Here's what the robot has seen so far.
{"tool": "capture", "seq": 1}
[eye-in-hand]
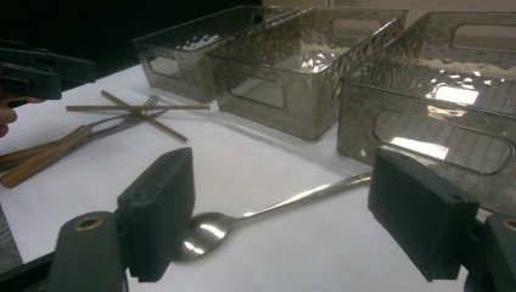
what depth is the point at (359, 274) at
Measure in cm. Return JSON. {"result_cm": 16.5}
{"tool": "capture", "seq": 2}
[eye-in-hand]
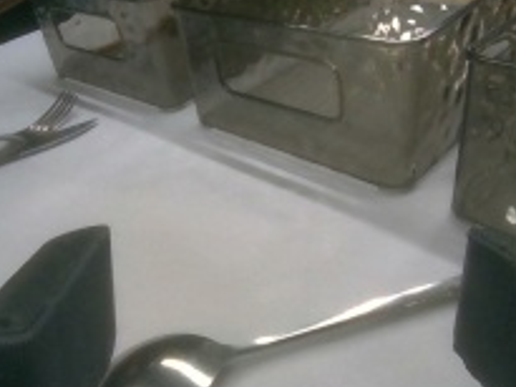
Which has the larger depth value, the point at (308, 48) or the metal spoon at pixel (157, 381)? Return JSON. {"result": "point at (308, 48)"}
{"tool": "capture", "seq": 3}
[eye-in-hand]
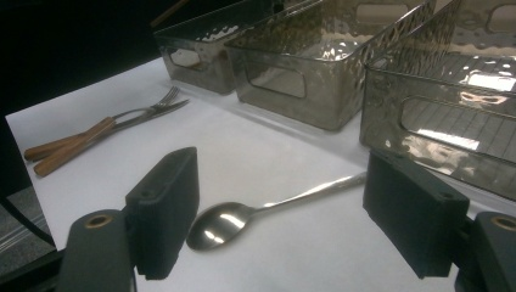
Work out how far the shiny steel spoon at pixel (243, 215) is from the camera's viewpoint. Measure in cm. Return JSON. {"result_cm": 20.5}
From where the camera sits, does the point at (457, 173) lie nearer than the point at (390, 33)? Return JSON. {"result": true}
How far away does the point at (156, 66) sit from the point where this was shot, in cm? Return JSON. {"result_cm": 52.6}
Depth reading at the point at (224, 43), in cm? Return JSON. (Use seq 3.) {"result_cm": 31.7}
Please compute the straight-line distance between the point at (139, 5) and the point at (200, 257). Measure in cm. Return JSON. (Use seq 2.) {"result_cm": 17.1}
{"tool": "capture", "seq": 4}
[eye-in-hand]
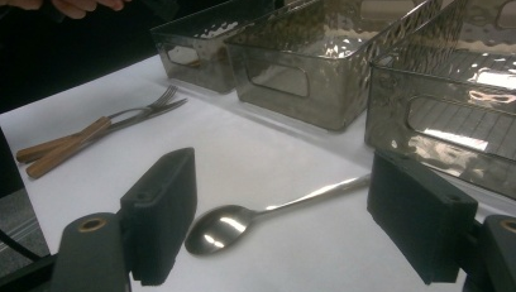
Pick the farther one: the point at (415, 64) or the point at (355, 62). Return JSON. {"result": "point at (415, 64)"}
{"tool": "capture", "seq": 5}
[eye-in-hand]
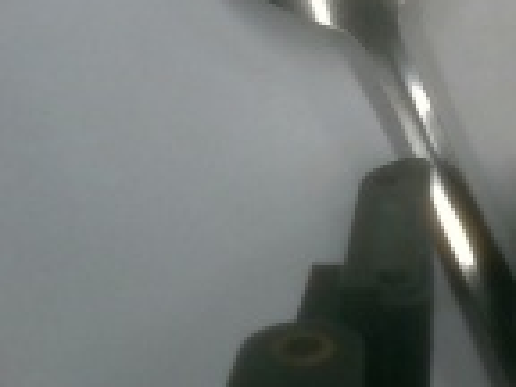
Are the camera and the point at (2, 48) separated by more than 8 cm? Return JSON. {"result": true}
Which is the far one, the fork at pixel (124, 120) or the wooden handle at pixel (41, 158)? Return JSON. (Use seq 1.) {"result": "fork"}
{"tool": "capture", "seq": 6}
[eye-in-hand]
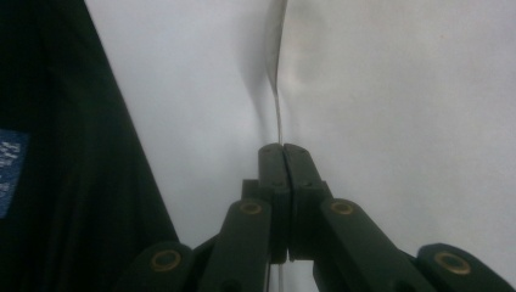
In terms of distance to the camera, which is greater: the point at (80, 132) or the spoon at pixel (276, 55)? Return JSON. {"result": "point at (80, 132)"}
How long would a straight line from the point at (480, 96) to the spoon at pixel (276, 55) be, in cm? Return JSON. {"result_cm": 10.3}
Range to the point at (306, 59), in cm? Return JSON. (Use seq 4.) {"result_cm": 24.3}
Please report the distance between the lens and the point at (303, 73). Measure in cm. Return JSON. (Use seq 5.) {"result_cm": 11.5}
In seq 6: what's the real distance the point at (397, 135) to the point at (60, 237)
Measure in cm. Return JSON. {"result_cm": 19.9}
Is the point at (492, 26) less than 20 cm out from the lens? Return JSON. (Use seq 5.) {"result": true}
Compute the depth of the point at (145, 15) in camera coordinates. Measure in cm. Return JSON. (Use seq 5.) {"result_cm": 12.0}
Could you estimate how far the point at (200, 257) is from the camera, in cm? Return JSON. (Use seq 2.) {"result_cm": 25.1}
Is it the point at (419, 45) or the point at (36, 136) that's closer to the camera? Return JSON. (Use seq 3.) {"result": "point at (419, 45)"}
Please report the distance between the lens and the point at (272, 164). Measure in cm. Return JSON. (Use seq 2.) {"result_cm": 30.7}
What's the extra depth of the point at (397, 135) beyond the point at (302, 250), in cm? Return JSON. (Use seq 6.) {"result_cm": 4.8}
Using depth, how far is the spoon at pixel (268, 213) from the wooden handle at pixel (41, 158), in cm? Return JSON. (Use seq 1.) {"result_cm": 25.9}
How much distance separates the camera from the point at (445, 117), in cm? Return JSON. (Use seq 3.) {"result_cm": 25.5}
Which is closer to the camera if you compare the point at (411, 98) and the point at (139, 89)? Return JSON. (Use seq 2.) {"result": "point at (411, 98)"}
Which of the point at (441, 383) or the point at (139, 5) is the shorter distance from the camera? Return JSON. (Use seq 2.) {"result": "point at (441, 383)"}
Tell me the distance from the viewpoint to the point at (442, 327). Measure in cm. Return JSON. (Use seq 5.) {"result_cm": 8.9}
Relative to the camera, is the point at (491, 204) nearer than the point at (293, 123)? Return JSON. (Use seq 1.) {"result": true}
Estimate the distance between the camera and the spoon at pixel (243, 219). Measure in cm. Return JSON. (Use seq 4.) {"result_cm": 20.6}
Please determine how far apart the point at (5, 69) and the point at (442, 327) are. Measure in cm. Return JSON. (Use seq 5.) {"result_cm": 7.5}
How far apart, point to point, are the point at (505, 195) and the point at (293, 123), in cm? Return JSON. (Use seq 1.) {"result_cm": 17.3}
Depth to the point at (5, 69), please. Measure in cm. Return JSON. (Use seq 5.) {"result_cm": 12.4}
